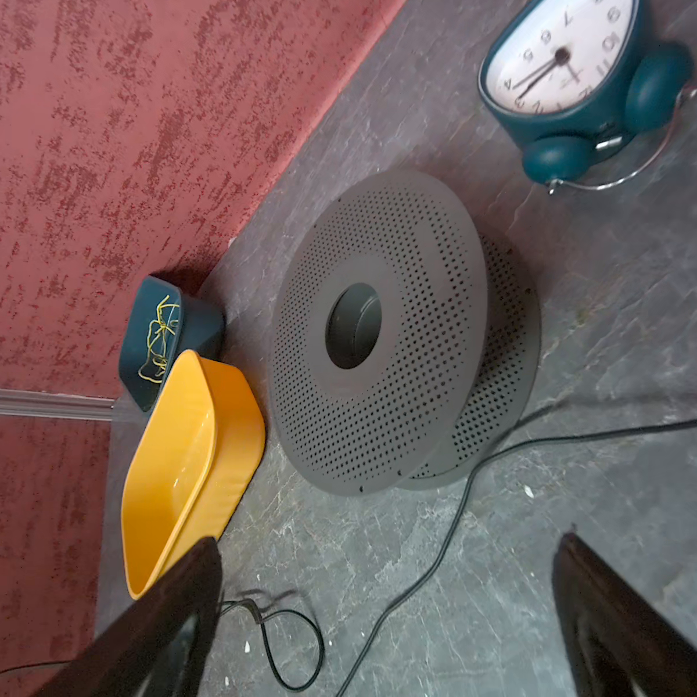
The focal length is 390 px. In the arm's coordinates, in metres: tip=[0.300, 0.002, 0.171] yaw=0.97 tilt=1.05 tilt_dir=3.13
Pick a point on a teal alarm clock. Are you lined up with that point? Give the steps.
Teal alarm clock: at (554, 54)
Spot straight below the gripper: (590, 521)
Gap right in the picture ≈ 0.039 m (as if seen from straight overhead; perspective puts the point's pixel left of the landing spot)
Gap up in the picture ≈ 0.217 m
Picture right, in the arm's axes = (cos(yaw), sin(yaw)) = (cos(0.97), sin(0.97)) = (0.565, 0.825)
Picture up, in the arm's axes = (-sin(yaw), cos(yaw)) = (-0.825, 0.565)
Move = gap right * picture right + gap up * picture up = 0.039 * (0.565, 0.825) + 0.217 * (-0.825, 0.565) = (-0.157, 0.155) m
Target = tip + move = (0.300, 0.002) + (-0.157, 0.155) = (0.143, 0.157) m
Distance to move = sqrt((-0.157)^2 + 0.155^2) = 0.221 m
Lined up (within 0.02 m)? 0.221 >= 0.02, so no
